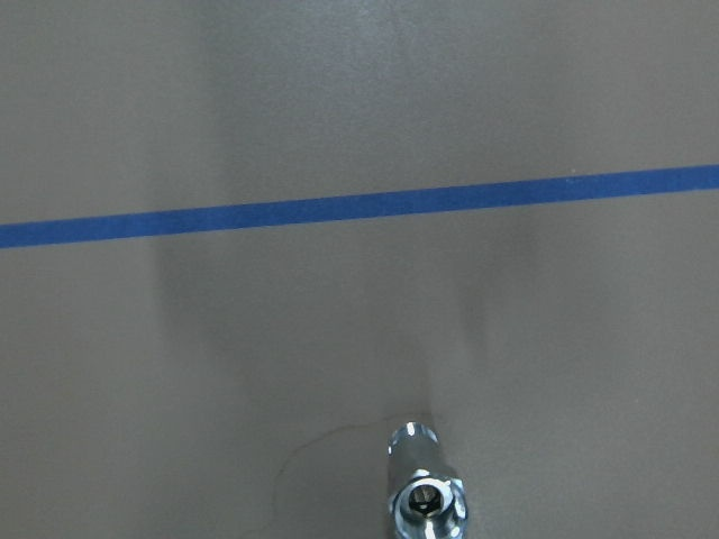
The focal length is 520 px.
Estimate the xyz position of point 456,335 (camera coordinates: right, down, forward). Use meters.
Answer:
(0.041, 0.029, 0.220)

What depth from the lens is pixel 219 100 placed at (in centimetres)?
21.7

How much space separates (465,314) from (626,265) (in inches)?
2.79

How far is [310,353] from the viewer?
0.221 metres

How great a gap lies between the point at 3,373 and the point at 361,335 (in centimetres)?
15.5

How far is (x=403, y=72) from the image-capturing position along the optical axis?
216 millimetres

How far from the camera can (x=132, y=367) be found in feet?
0.727

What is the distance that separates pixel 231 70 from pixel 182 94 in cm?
2.3

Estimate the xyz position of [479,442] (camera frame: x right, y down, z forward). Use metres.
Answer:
(0.051, 0.075, 0.222)

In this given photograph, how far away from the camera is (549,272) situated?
21.9cm

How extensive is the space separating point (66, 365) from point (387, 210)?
15.2cm

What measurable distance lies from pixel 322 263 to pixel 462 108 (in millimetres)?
87

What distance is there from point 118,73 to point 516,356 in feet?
0.676

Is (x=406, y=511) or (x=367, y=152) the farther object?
(x=367, y=152)

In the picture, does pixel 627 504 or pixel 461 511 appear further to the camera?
pixel 627 504

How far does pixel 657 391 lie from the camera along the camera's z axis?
221 millimetres

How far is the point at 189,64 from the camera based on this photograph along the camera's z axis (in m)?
0.217

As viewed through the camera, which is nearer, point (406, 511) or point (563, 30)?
point (406, 511)

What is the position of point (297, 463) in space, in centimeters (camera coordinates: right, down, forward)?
(-2.7, 8.4, 22.3)

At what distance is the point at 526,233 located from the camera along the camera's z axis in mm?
218

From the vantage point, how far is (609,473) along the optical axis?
222mm
